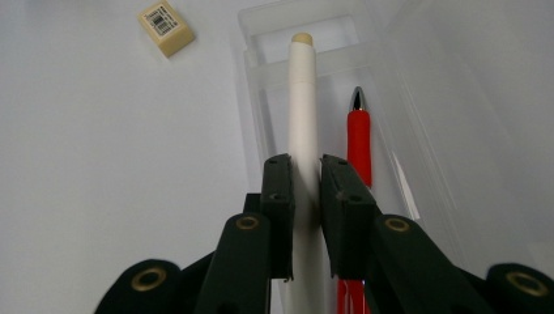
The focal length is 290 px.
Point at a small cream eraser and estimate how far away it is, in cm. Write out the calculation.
Pixel: (166, 28)
Opposite edges: (152, 37), (179, 16)
Size in pixels = sqrt((179 - 152)**2 + (37 - 16)**2) = 34 px
Physical size ~ 2.1 cm
Distance from the camera = focal length * physical size / size in pixels = 290 * 2.1 / 34 = 17.9 cm
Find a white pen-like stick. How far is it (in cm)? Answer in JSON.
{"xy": [305, 301], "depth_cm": 7.8}
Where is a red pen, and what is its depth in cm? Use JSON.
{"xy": [350, 301], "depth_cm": 9.5}
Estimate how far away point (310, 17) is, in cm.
17.6
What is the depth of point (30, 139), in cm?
17.5
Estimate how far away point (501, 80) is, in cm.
14.8
